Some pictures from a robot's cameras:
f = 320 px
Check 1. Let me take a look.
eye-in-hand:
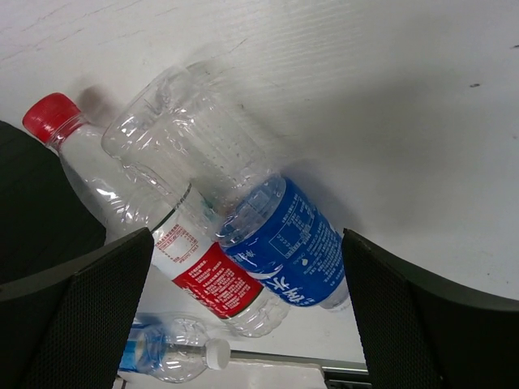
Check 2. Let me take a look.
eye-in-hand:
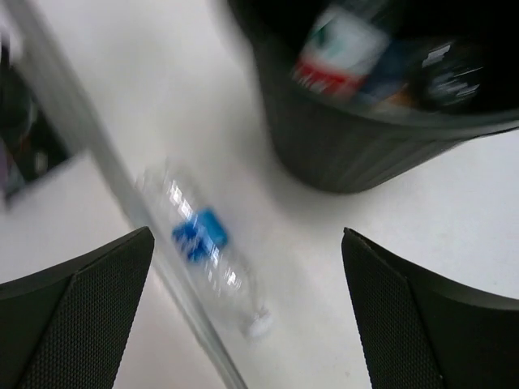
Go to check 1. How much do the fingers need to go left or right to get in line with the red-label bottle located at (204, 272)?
Left by 0.033 m

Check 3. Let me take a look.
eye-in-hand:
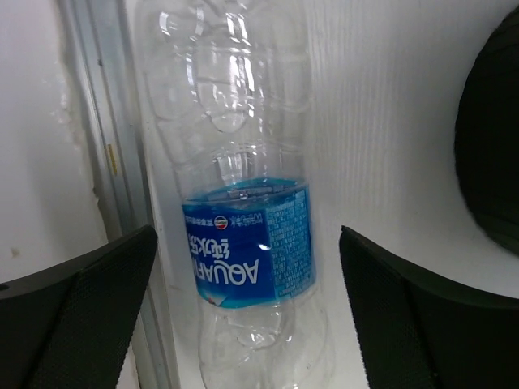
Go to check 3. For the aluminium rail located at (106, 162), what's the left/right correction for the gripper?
Left by 0.073 m

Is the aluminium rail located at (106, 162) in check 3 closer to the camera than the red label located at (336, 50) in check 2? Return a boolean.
True

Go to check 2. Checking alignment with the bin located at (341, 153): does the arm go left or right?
Right

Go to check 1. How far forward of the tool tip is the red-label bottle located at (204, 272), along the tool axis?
0.018 m

